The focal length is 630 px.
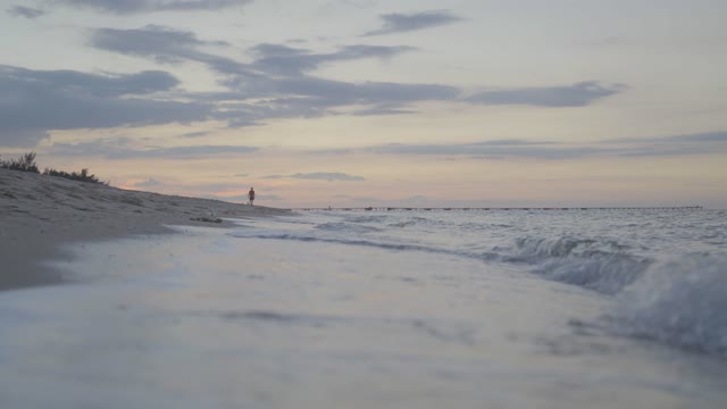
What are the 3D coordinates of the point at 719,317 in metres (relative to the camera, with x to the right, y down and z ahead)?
(2.29, 0.73, 4.07)

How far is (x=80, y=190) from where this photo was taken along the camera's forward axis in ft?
51.5

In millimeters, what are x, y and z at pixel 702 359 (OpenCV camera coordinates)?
(1797, 822, 3357)

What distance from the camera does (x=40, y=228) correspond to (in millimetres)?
8180

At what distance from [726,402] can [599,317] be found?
6.28ft

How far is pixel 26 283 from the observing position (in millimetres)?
4719

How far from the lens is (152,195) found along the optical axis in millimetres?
25062

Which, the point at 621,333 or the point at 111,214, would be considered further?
the point at 111,214

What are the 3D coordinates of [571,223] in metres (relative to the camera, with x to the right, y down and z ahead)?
(7.66, 0.69, 23.28)

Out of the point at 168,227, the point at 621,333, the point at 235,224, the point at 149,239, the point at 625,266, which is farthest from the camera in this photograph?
the point at 235,224

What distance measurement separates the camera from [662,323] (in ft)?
13.9

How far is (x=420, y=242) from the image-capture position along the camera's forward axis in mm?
12023

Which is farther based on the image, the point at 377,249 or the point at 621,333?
the point at 377,249

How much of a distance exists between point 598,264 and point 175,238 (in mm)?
6248

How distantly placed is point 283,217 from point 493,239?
1750cm

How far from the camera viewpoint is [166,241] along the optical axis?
30.0 ft

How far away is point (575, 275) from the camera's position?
6945 mm

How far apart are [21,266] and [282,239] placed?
21.9 ft

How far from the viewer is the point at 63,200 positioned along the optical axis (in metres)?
12.4

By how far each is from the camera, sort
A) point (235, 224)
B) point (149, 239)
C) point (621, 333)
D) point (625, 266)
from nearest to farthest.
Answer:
point (621, 333) → point (625, 266) → point (149, 239) → point (235, 224)

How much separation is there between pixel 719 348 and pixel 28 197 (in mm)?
11071

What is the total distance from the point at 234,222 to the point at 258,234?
239 inches

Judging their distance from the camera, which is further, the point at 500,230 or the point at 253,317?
the point at 500,230
